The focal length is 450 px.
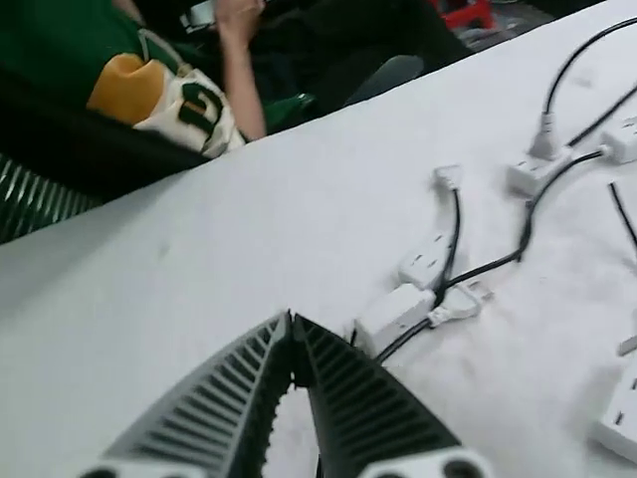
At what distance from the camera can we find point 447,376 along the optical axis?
0.262m

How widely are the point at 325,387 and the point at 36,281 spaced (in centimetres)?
39.4

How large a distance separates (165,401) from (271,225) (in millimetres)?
280

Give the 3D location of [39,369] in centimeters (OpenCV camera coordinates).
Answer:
(-20.8, 10.5, 35.1)

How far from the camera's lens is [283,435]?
0.269 metres

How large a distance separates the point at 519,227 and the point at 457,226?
4.0cm

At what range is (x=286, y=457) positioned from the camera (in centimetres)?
26.1

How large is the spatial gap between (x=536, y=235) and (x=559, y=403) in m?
0.109

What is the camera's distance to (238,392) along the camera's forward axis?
0.092 metres

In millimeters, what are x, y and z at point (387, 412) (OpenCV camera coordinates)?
(15, 35, 88)

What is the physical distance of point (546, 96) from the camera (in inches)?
14.70

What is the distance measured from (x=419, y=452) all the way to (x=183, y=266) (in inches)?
12.30

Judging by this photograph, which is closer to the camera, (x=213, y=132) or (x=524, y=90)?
(x=524, y=90)

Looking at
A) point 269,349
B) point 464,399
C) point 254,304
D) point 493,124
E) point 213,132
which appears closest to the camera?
point 269,349

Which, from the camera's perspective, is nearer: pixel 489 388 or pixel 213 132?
pixel 489 388

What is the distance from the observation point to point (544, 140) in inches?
12.79

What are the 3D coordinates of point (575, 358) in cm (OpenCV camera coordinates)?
(14.8, 6.9, 25.2)

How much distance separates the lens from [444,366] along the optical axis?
266 mm

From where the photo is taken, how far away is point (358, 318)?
0.926 ft

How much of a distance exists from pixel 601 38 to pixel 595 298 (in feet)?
0.866

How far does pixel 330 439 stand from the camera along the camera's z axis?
0.278 ft

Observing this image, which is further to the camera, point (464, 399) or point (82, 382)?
point (82, 382)

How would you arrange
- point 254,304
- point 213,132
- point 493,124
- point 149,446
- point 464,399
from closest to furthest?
point 149,446, point 464,399, point 254,304, point 493,124, point 213,132
